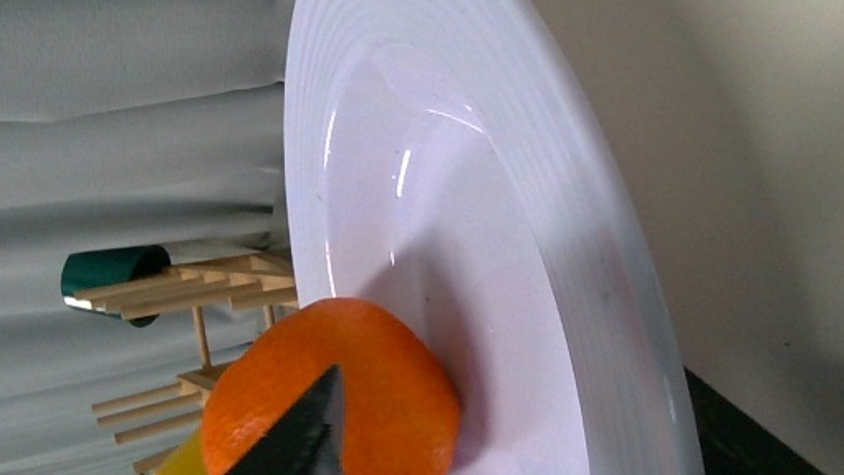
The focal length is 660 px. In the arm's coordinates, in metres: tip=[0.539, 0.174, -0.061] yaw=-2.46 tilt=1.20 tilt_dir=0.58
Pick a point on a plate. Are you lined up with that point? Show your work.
Plate: at (457, 196)
Going straight down, the gripper lands at: (673, 338)
Offset right in the picture ≈ -0.077 m
Offset up in the picture ≈ -0.001 m
Picture right, in the arm's axes = (cos(yaw), sin(yaw)) = (cos(-2.46), sin(-2.46)) = (-0.777, -0.630)
Picture up, in the arm's axes = (-sin(yaw), cos(yaw)) = (0.630, -0.777)
Move = offset right * picture right + offset up * picture up = -0.077 * (-0.777, -0.630) + (-0.001) * (0.630, -0.777) = (0.059, 0.049) m
New position = tip + move = (0.539, 0.174) + (0.059, 0.049) = (0.598, 0.223) m
Distance to move = sqrt(0.059^2 + 0.049^2) = 0.077 m
Lined up (within 0.02 m)? 0.077 >= 0.02, so no
